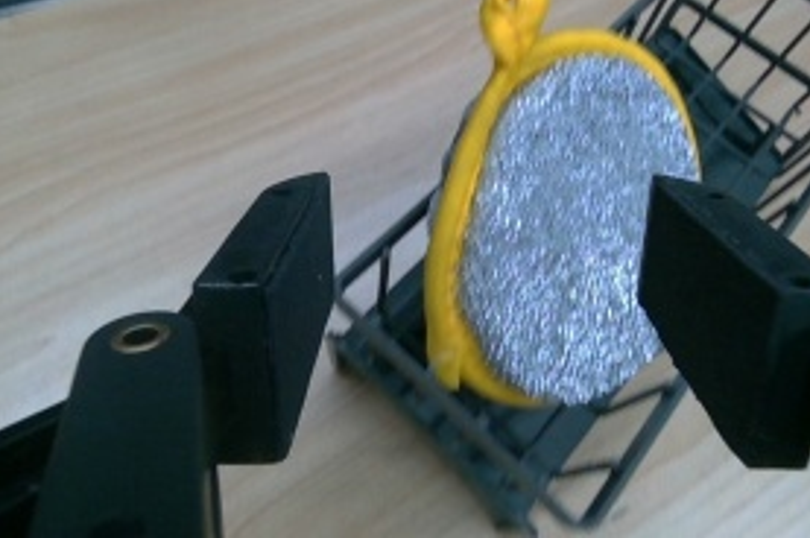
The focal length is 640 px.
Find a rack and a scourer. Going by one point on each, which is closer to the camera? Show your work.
Rack: pixel (785, 62), depth ~ 28.8 cm
Scourer: pixel (574, 130), depth ~ 18.2 cm
Comparison: 18.2 < 28.8
Closer to the camera: scourer
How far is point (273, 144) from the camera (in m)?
0.311
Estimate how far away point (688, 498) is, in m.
0.255
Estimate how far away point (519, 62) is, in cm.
17.1
